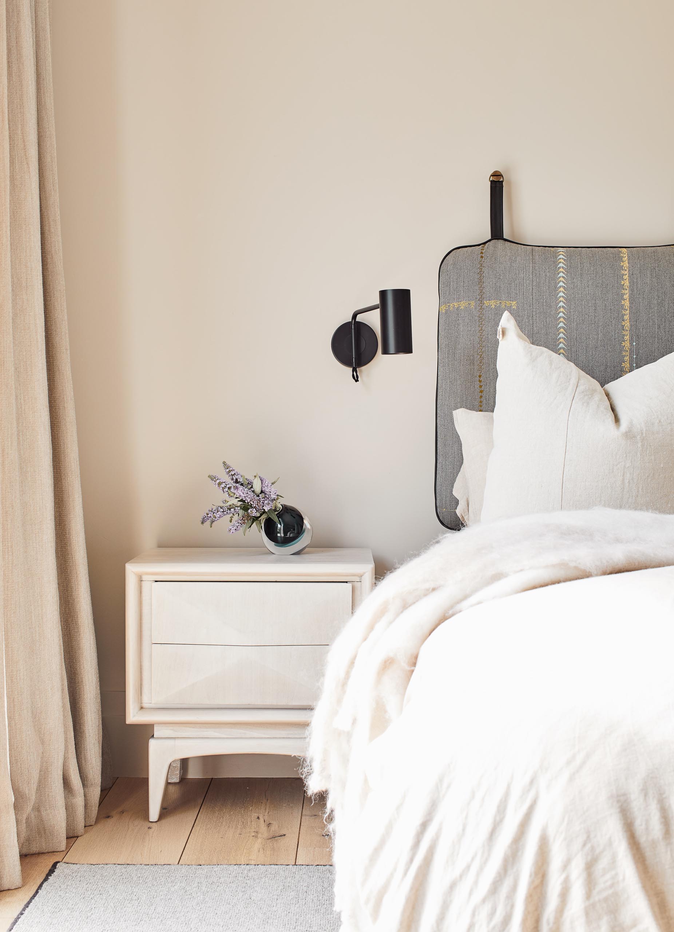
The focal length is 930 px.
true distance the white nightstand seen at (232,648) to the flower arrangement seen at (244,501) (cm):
34
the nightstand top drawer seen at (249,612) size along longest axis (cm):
44
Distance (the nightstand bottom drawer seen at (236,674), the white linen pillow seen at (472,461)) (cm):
71
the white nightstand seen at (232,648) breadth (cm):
54
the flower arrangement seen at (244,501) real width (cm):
17
